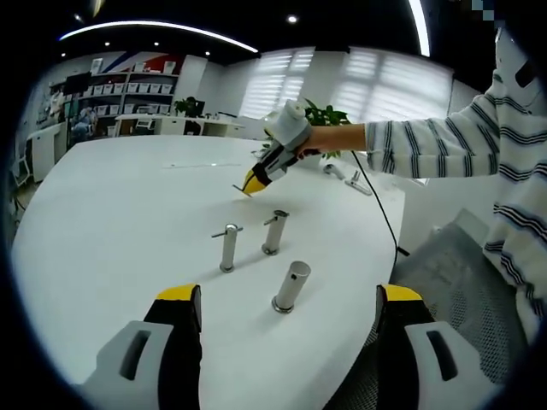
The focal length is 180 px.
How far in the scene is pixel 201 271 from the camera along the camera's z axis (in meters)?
0.19

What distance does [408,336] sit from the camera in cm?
4.9

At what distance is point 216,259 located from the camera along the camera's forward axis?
217 millimetres

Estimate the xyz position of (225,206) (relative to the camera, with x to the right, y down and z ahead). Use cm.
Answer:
(-12.1, -0.5, 34.3)

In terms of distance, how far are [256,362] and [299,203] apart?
1.261 feet

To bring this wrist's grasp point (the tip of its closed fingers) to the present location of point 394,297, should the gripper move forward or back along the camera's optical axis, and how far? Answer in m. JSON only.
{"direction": "back", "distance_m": 0.032}

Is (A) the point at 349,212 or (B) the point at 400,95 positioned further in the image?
(B) the point at 400,95

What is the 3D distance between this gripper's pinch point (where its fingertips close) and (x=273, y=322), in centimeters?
7.8

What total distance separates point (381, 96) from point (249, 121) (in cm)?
271.7

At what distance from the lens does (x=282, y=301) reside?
173 mm

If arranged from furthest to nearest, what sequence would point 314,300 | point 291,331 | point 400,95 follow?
point 400,95
point 314,300
point 291,331

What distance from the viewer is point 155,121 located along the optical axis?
9.756ft

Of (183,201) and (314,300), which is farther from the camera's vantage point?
(183,201)

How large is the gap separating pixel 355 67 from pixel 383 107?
83.9 centimetres

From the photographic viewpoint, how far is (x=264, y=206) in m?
0.39

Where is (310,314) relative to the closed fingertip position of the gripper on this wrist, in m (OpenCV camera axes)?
(0.025, 0.064, 0.067)

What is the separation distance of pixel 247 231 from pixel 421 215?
235.4 centimetres

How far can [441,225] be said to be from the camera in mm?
1652

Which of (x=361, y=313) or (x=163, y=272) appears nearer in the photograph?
(x=163, y=272)

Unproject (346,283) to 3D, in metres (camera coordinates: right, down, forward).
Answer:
(0.091, 0.112, 0.247)

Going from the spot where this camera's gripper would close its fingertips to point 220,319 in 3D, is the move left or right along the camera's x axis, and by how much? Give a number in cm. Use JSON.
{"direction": "left", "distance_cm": 6.9}

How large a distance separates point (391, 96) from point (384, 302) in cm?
275.7

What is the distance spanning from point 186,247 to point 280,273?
133mm

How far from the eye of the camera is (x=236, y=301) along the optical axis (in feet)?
0.56

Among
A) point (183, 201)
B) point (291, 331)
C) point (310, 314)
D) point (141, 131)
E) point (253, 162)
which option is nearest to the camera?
point (291, 331)

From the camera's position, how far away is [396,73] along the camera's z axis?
5.476 ft

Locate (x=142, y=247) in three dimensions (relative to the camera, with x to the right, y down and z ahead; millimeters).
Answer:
(-191, 51, 180)
